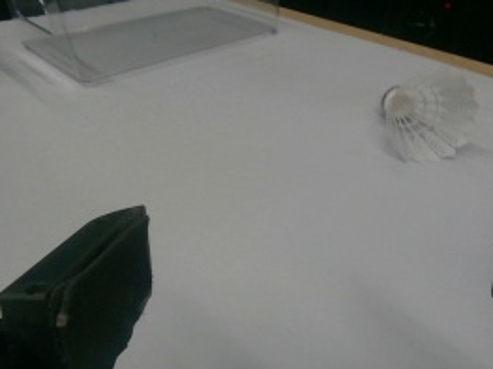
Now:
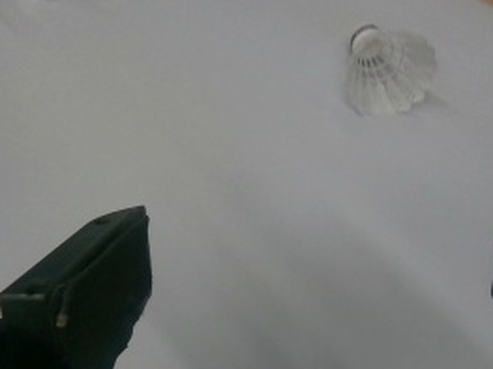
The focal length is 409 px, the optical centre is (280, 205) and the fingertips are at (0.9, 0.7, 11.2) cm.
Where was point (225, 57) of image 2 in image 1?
[259, 121]
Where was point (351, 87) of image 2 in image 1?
[390, 139]
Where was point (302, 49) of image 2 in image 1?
[334, 114]
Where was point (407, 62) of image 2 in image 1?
[443, 112]
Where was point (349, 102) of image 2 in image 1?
[390, 151]
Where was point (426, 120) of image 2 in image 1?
[472, 165]
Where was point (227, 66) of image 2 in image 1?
[262, 128]
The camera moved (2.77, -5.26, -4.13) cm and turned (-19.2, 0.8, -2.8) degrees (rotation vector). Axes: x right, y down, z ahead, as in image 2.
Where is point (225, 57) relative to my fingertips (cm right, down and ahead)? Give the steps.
In image 1: (259, 121)
Lens distortion: small
Corrected for the turn = (259, 121) rotated by (19.2, -0.8, 2.8) degrees = (258, -40)
Shift in y = -40 - 57 = -97 px
Pixels from centre = -40 - 205 = -245 px
Depth = (focal length * move down - pixels from centre * move ahead) / shift = (409 * (-5.26) - (-245) * (-4.13)) / (-97) = (-2151.34 - 1011.85) / (-97) = -3163.19 / (-97) = 32.6 cm
Right of the camera = (x - centre x) * depth / focal length = (225 - 280) * 32.6 / 409 = -4.4 cm
Down from the camera = (y - centre y) * depth / focal length = (57 - 205) * 32.6 / 409 = -11.8 cm
From the fingertips = (right, down, depth) - fingertips = (-4.4, -11.8, 32.6) - (0.9, 0.7, 11.2) = (-5.3, -12.5, 21.4) cm
Would closing now pinch that exact spot? no
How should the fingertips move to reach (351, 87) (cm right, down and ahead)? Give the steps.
In image 1: (390, 139)
Lens distortion: small
Corrected for the turn = (390, 139) rotated by (19.2, -0.8, 2.8) degrees = (404, -9)
Shift in y = -9 - 87 = -96 px
Pixels from centre = -9 - 205 = -214 px
Depth = (focal length * move down - pixels from centre * move ahead) / shift = (409 * (-5.26) - (-214) * (-4.13)) / (-96) = (-2151.34 - 883.82) / (-96) = -3035.16 / (-96) = 31.6 cm
Right of the camera = (x - centre x) * depth / focal length = (351 - 280) * 31.6 / 409 = 5.5 cm
Down from the camera = (y - centre y) * depth / focal length = (87 - 205) * 31.6 / 409 = -9.1 cm
From the fingertips = (right, down, depth) - fingertips = (5.5, -9.1, 31.6) - (0.9, 0.7, 11.2) = (4.6, -9.8, 20.4) cm
Would closing now pinch that exact spot? no
